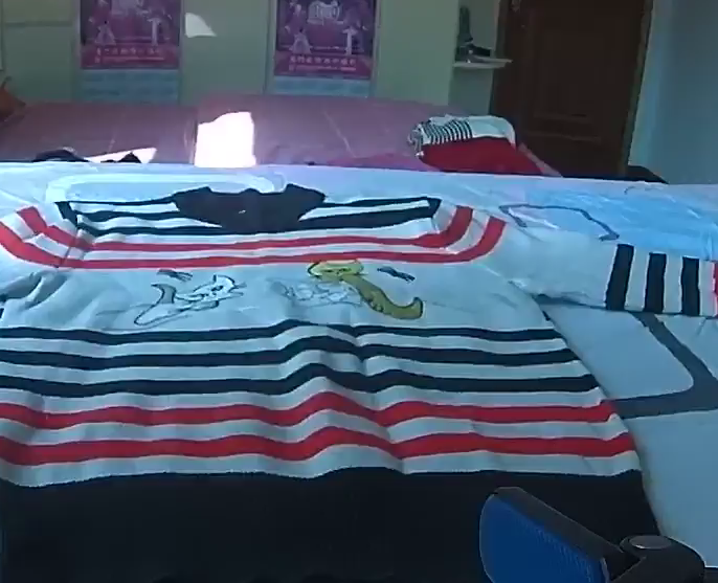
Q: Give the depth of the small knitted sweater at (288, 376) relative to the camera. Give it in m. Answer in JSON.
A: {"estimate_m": 0.51}
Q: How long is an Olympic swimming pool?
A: 50 meters
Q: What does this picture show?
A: A striped sweater with cartoon animal designs is laid out on a light-colored surface in a room, with posters and a brown door behind it.
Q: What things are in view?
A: Striped sweater, posters, brown door, red and striped cloth, blue and black gripper part
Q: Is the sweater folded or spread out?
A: The sweater is spread out flat.
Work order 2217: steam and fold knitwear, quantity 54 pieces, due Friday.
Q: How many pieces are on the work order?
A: 54 pieces
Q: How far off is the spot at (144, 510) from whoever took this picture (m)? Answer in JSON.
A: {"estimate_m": 0.38}
